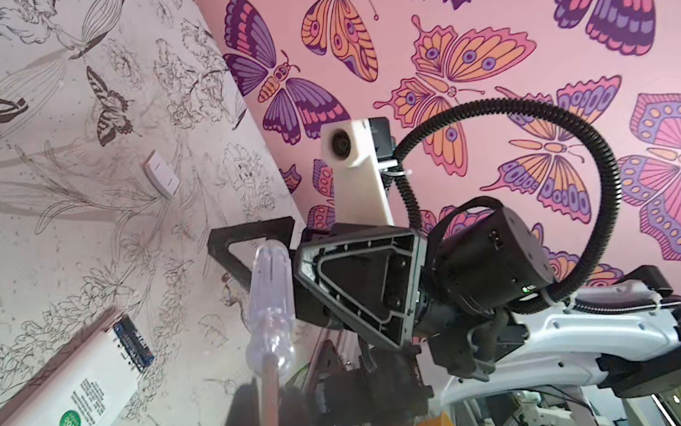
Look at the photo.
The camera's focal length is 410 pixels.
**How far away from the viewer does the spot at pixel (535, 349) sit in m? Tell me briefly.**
Looks like 0.424 m.

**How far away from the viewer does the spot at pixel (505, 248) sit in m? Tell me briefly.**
Looks like 0.312 m.

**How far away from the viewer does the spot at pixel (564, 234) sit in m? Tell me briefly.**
Looks like 0.790 m.

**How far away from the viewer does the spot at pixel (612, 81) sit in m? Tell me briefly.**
Looks like 0.702 m.

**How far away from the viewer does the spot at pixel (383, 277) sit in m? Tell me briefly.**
Looks like 0.250 m.

